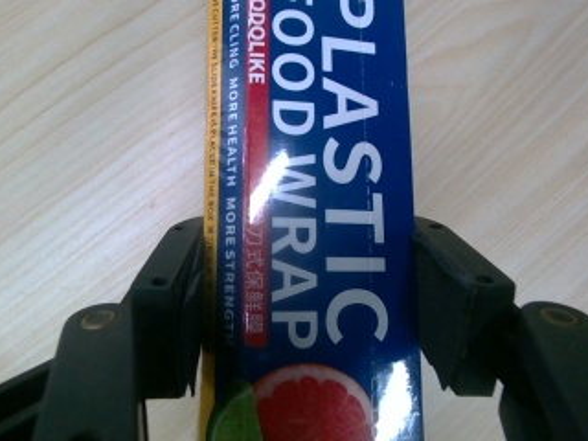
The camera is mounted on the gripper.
Check which of the spot at pixel (384, 78) and the spot at pixel (568, 142) is farther from the camera.
Answer: the spot at pixel (568, 142)
